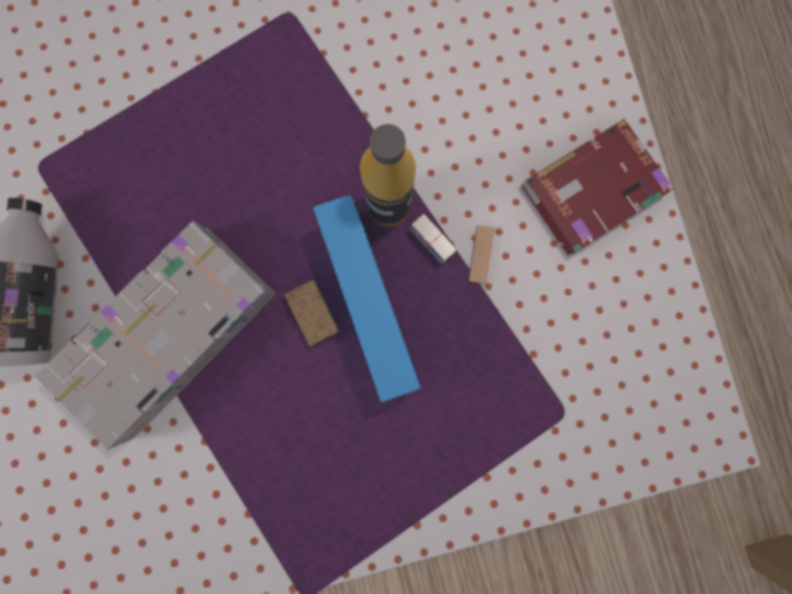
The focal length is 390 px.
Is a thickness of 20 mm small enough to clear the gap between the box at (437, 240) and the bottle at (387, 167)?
No
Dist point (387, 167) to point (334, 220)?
104 mm
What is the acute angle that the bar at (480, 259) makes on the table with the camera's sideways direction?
81 degrees
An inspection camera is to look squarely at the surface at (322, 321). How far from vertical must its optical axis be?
0 degrees
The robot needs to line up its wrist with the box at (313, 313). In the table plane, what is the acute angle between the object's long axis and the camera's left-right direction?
62 degrees
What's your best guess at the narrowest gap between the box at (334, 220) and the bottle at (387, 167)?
15 mm
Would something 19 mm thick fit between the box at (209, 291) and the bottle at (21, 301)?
No
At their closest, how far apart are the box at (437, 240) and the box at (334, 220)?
57 mm
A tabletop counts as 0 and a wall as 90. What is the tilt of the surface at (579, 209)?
0 degrees
